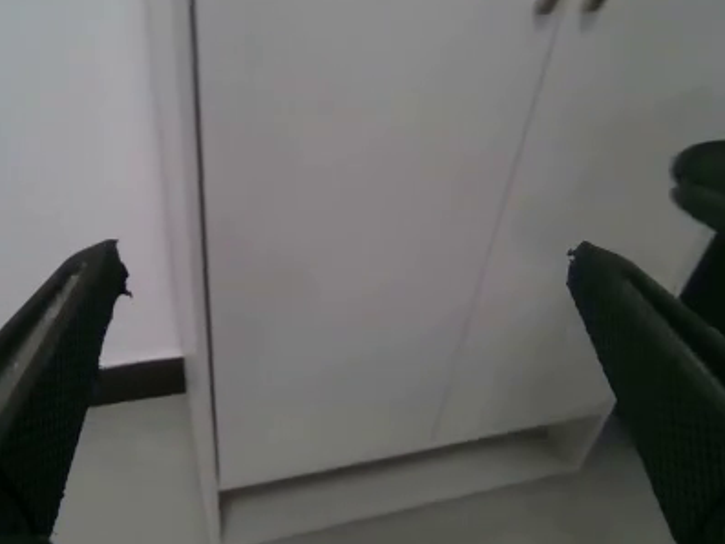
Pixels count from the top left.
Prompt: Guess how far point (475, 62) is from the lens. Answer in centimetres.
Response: About 36.1 centimetres.

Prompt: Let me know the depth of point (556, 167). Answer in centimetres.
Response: About 43.5 centimetres.

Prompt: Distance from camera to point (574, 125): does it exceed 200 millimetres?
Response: Yes.

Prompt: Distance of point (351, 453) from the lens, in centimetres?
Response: About 58.9 centimetres.

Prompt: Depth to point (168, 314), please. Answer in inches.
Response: About 25.8 inches.

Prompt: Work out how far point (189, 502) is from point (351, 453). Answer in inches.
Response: About 7.3 inches.

